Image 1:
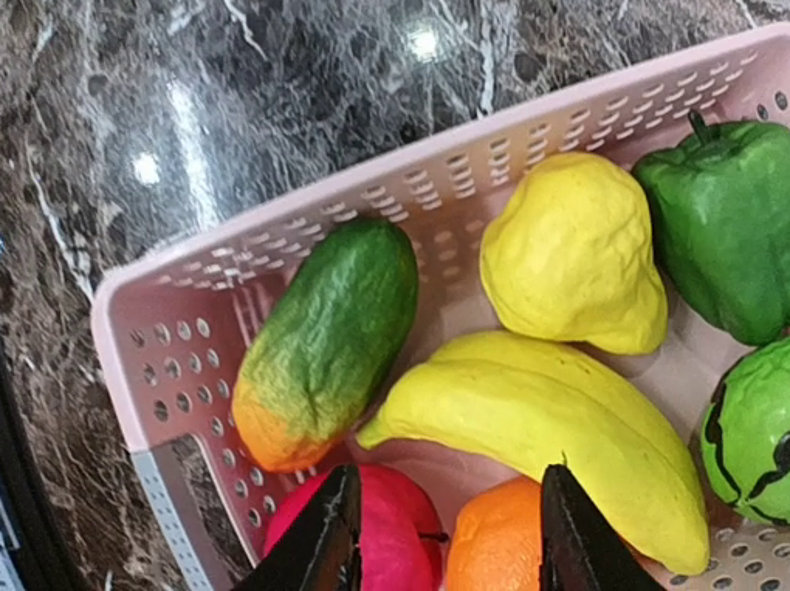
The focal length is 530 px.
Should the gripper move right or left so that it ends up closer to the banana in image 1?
right
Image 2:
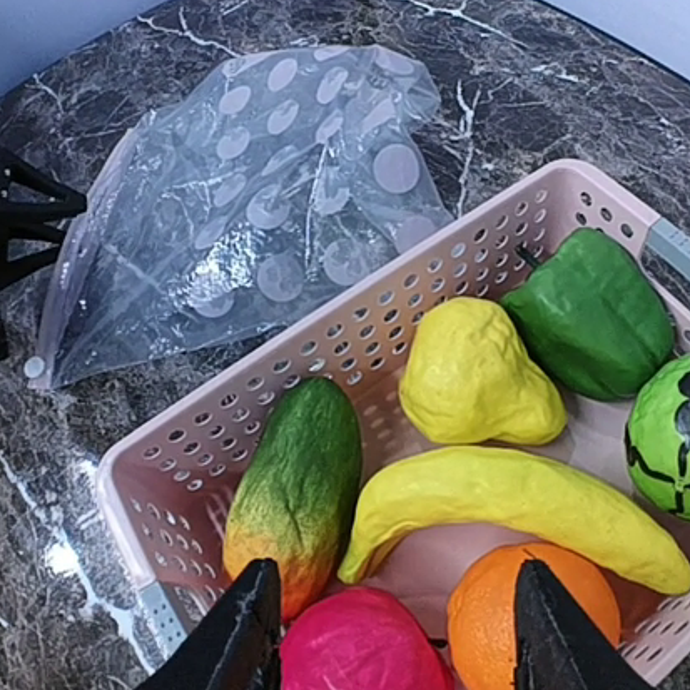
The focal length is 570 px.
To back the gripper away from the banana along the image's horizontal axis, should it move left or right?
left
